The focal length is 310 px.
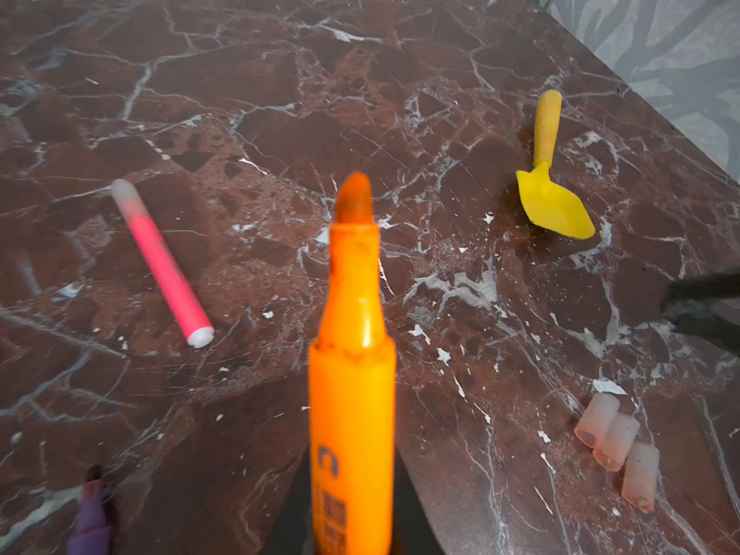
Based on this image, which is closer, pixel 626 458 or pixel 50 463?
pixel 50 463

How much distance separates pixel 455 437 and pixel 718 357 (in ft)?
0.868

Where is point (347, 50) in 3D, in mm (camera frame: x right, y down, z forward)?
(-30, -263, 383)

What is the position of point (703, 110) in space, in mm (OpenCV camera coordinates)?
(511, -241, 506)

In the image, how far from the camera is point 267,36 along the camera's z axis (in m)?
0.360

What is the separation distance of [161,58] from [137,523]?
1.267ft

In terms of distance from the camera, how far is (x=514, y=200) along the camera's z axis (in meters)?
0.324

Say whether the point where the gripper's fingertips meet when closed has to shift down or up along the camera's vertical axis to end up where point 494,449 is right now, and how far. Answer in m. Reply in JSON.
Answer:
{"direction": "down", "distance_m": 0.053}

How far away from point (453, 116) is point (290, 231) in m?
0.246

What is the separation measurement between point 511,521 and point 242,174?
29.8cm

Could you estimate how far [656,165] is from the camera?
41.8 centimetres

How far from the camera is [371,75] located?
36.9 cm

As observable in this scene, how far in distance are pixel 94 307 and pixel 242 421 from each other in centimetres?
11.6

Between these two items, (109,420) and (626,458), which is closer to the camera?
(109,420)

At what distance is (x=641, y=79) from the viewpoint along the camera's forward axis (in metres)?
0.558

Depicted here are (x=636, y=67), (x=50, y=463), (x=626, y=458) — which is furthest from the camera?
(x=636, y=67)

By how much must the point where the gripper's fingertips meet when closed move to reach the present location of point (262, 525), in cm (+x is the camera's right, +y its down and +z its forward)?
(-5.1, 7.1, 6.6)

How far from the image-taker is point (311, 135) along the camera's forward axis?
0.988 ft

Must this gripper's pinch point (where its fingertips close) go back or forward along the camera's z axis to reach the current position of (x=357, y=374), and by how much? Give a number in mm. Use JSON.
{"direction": "back", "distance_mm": 47}

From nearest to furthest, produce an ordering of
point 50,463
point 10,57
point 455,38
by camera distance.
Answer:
point 50,463
point 10,57
point 455,38

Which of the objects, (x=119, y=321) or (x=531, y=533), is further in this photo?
(x=119, y=321)

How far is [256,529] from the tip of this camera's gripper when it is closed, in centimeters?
11.1

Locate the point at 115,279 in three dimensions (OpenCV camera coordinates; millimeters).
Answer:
(-169, 1, 197)

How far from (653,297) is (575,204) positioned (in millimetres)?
106

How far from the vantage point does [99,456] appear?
15.6 centimetres

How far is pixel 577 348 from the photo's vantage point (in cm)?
25.8

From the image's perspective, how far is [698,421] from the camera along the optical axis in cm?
25.3
